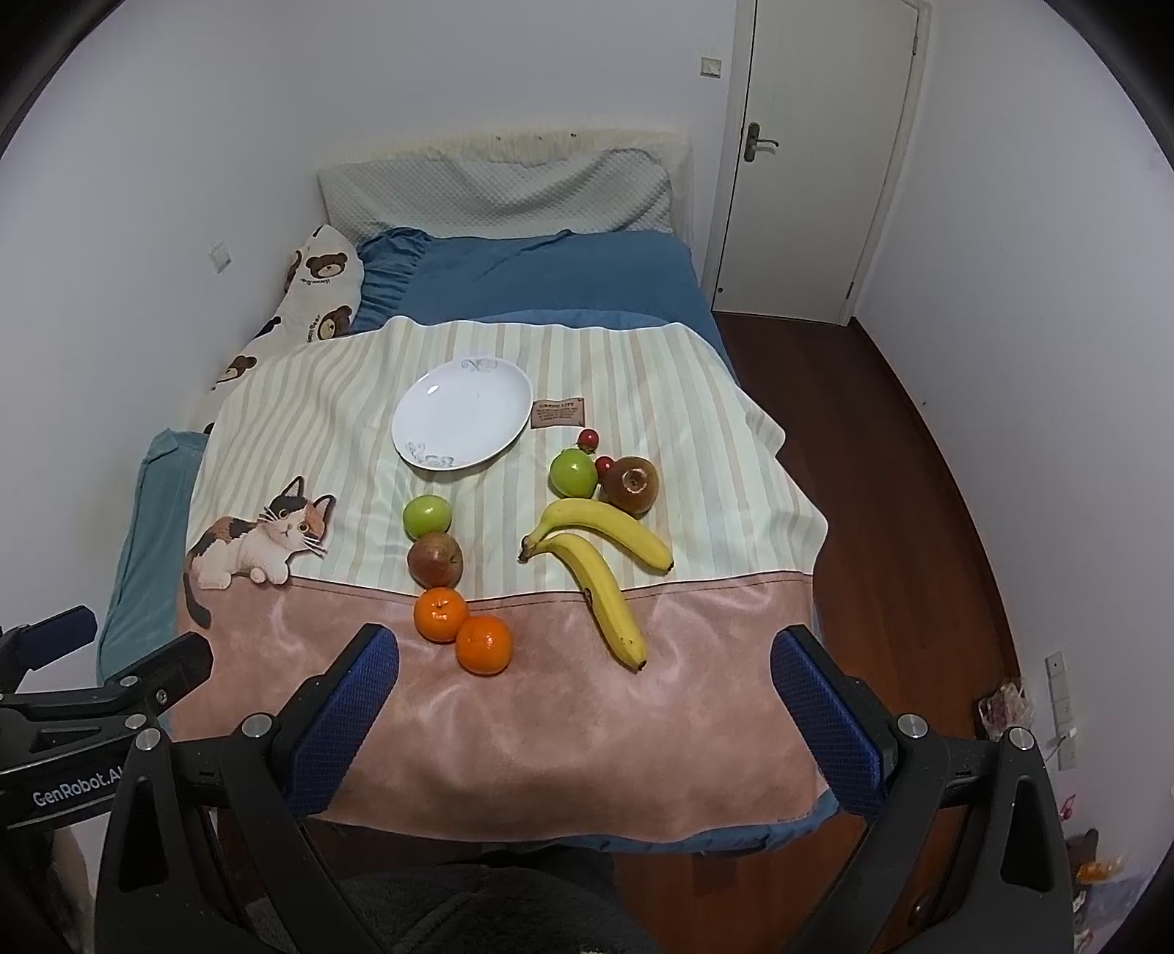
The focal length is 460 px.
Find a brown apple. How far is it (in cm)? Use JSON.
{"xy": [629, 481], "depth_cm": 50.4}
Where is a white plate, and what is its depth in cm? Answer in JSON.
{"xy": [467, 409], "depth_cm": 63.0}
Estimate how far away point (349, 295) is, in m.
1.311
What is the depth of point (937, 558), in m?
1.311
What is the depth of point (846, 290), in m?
1.882
